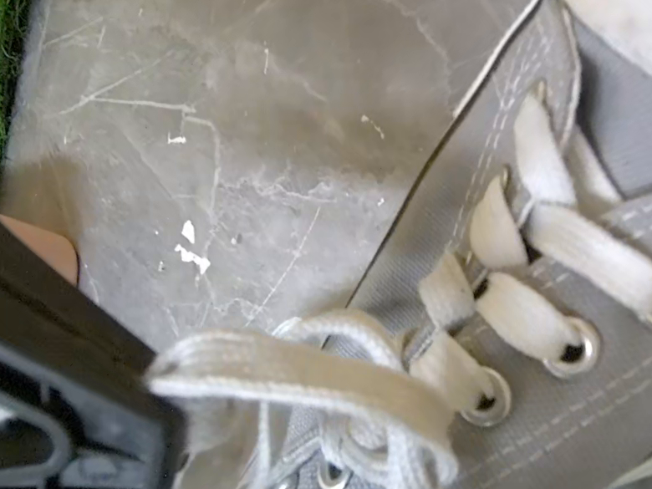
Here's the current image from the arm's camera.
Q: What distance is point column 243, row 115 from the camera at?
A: Roughly 23.1 cm.
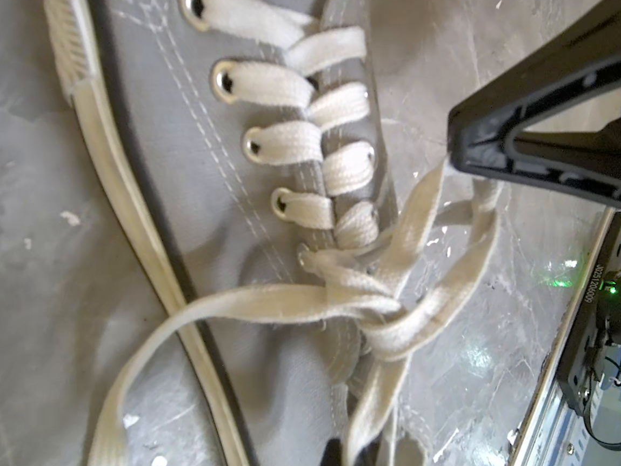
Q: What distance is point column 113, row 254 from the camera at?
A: Roughly 11.3 cm.
